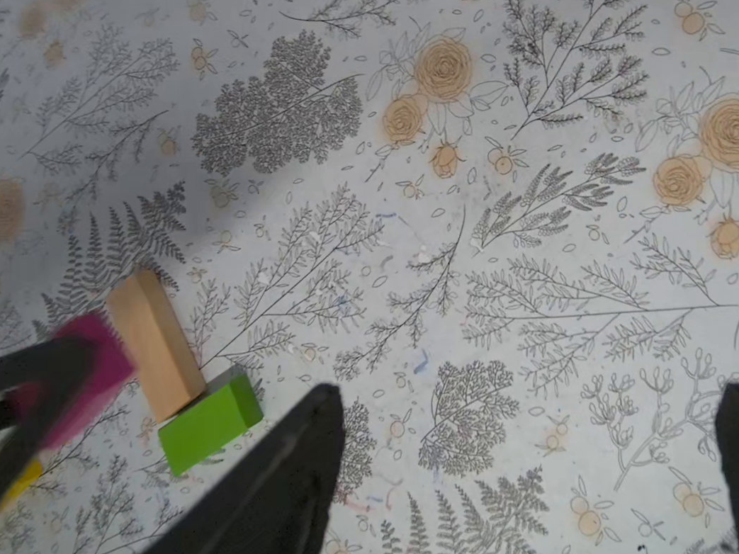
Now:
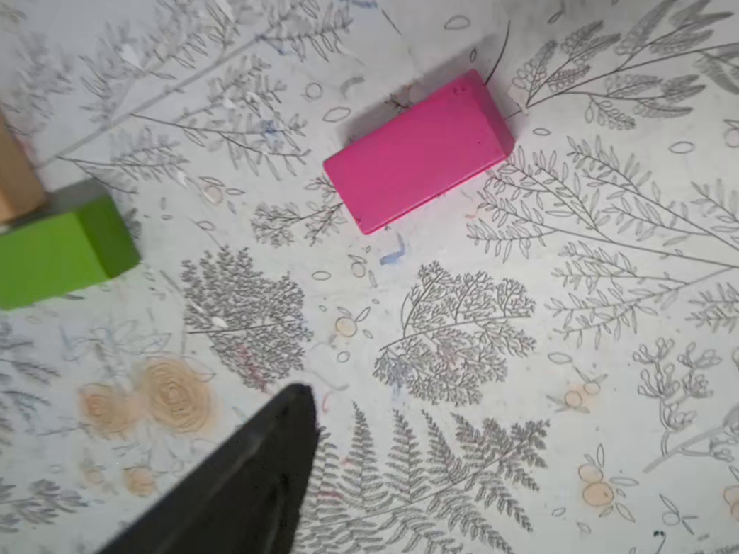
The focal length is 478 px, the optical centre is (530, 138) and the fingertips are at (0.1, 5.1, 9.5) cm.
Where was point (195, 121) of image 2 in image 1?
[299, 308]
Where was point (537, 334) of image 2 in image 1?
[518, 397]
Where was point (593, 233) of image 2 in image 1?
[535, 314]
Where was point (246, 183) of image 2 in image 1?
[329, 340]
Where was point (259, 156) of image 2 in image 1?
[337, 320]
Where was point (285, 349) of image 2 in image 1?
[358, 461]
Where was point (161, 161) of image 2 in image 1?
[279, 340]
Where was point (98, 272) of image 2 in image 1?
[241, 423]
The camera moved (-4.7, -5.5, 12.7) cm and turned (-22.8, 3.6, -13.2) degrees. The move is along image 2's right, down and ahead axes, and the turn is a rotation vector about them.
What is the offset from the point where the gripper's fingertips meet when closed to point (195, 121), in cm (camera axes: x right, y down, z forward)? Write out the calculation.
In image 1: (299, 308)
Lens distortion: small, but non-square pixels can throw off triangulation
Depth by eye ≈ 18.4 cm
Right of the camera = (x - centre x) × depth / focal length = (195 - 530) × 18.4 / 478 = -12.9 cm
Down from the camera = (y - centre y) × depth / focal length = (121 - 138) × 18.4 / 478 = -0.7 cm
Offset = (right, down, depth) - fingertips = (-12.9, -0.7, 18.4) - (0.1, 5.1, 9.5) = (-13.0, -5.8, 8.9) cm
If I closed now, would that point be between the fingertips? no
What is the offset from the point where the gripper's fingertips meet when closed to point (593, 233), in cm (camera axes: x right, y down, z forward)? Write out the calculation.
In image 1: (535, 314)
Lens distortion: small, but non-square pixels can throw off triangulation
Depth by eye ≈ 17.1 cm
Right of the camera ≈ 2.3 cm
Down from the camera ≈ 3.2 cm
Offset = (right, down, depth) - fingertips = (2.3, 3.2, 17.1) - (0.1, 5.1, 9.5) = (2.2, -1.9, 7.6) cm
If I closed now, would that point be between the fingertips? no
